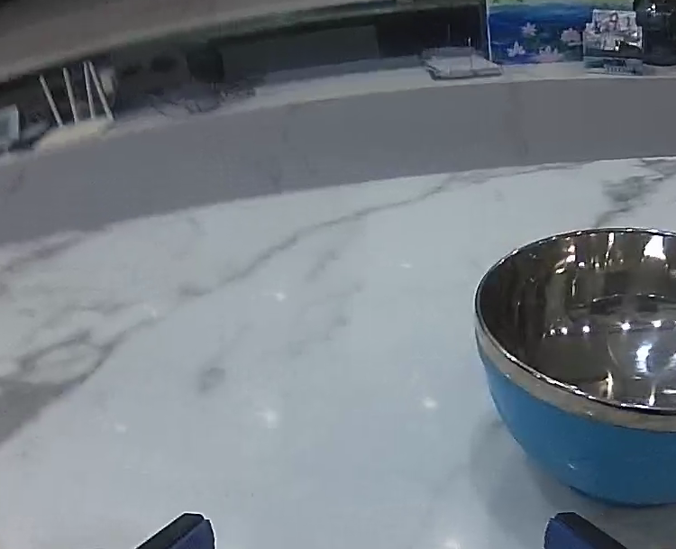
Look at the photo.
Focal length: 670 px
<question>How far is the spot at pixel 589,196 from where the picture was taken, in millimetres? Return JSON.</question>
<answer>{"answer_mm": 488}</answer>
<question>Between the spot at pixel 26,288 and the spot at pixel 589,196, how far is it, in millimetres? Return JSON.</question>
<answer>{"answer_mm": 441}</answer>
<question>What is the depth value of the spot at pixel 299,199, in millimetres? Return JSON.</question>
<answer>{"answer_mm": 557}</answer>
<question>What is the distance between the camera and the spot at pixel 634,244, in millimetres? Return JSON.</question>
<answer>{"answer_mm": 259}</answer>
